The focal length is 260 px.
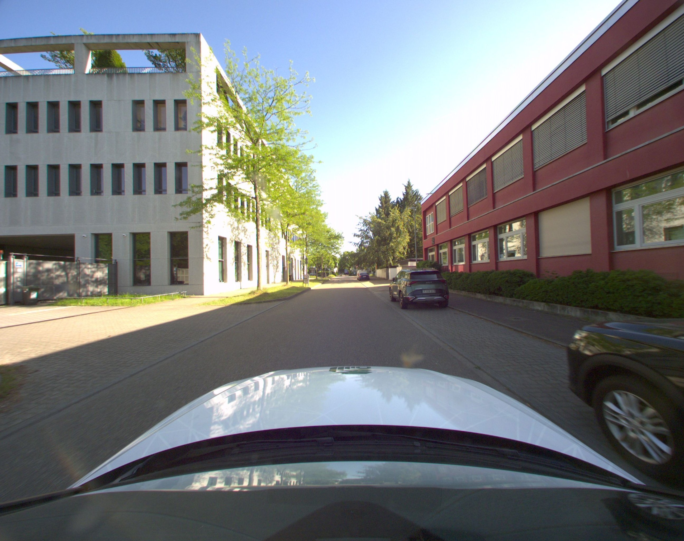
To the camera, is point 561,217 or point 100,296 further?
point 100,296

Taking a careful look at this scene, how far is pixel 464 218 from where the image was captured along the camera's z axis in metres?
17.4

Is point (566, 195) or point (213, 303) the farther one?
point (213, 303)

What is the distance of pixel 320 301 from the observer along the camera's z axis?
13545 mm

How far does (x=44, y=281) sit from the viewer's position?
45.4 ft

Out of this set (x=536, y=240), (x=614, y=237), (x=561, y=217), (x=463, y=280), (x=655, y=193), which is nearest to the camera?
(x=655, y=193)

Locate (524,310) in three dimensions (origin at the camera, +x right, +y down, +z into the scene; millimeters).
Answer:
(5841, 1350, 8413)

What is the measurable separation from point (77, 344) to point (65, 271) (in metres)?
13.8

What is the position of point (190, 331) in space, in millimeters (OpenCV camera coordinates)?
(-4224, 1676, 6939)

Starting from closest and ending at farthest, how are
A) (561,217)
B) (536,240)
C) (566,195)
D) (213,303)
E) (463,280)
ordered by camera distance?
1. (566,195)
2. (561,217)
3. (536,240)
4. (213,303)
5. (463,280)

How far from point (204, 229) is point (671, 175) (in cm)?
2224

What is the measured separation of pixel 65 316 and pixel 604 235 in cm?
1883

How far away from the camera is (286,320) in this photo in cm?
830

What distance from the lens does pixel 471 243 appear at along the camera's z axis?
16955 mm

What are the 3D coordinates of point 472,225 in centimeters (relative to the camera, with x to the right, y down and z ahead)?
(788, -269, 1606)

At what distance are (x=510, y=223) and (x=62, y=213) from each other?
29089 mm

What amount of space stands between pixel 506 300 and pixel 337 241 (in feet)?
162

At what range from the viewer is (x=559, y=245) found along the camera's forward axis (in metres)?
9.98

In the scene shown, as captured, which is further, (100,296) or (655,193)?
(100,296)

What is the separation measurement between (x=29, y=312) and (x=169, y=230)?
897 centimetres

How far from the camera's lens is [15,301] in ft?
41.0

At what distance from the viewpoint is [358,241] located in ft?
141

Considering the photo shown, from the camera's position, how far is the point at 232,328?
747 cm
